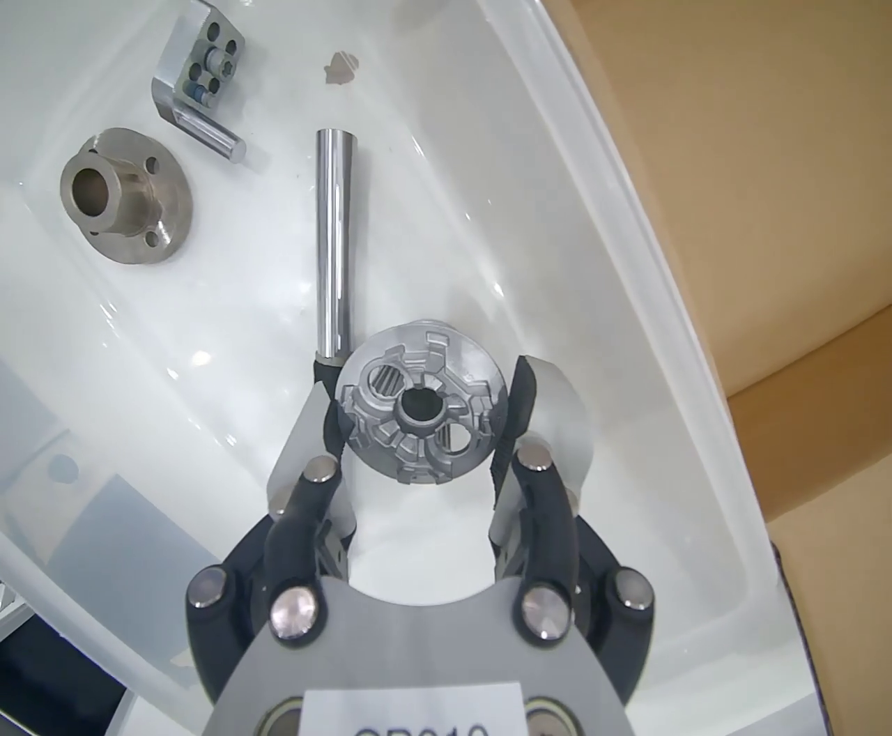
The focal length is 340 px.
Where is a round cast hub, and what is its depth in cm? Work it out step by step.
Location: (418, 419)
Opposite edges: (357, 349), (485, 457)
Span in pixels = √((485 − 357)² + (457 − 349)²) = 167 px
Actual span ≈ 5.6 cm
Distance = focal length × actual span ÷ span in pixels = 340 × 5.6 ÷ 167 = 11.4 cm
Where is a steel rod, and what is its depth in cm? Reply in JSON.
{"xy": [336, 243], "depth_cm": 14.4}
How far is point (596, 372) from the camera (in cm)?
16.7
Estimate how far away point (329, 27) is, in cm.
12.7
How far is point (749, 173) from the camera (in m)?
0.14
